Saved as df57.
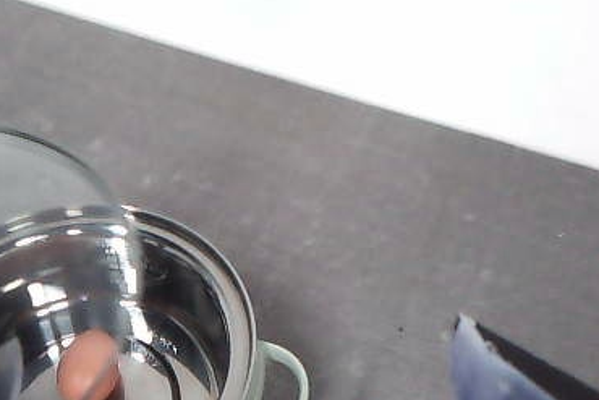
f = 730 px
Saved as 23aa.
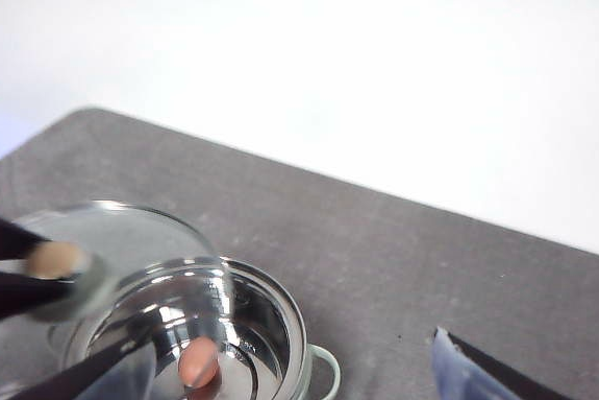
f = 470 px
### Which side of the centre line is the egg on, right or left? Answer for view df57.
left

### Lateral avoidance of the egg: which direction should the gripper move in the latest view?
right

